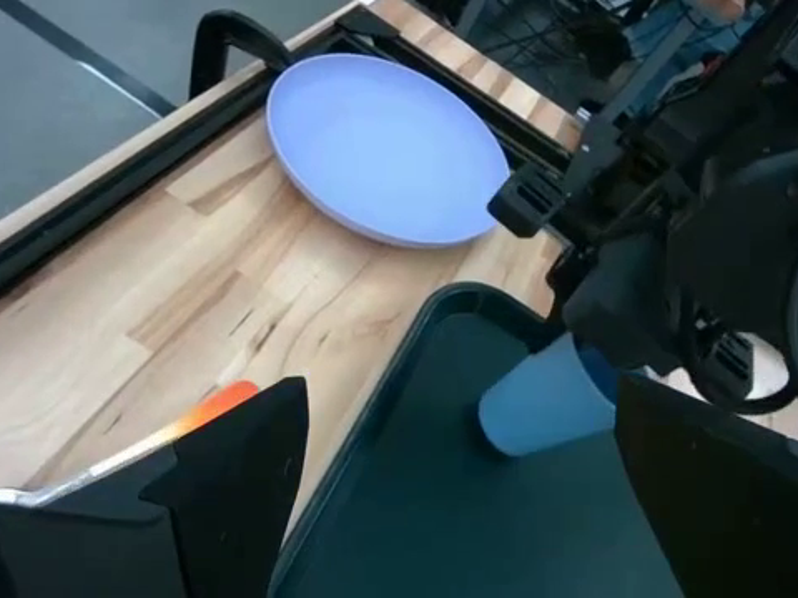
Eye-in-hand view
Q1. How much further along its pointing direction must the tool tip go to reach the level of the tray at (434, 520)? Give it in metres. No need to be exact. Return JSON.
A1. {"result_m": 0.20}

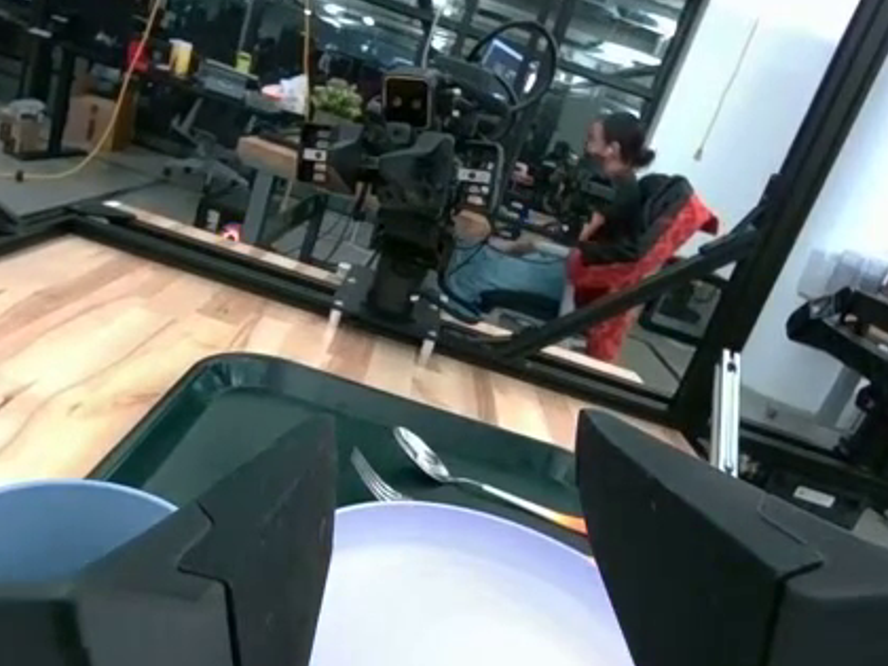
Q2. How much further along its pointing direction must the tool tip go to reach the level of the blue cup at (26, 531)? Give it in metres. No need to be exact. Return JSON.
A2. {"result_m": 0.07}

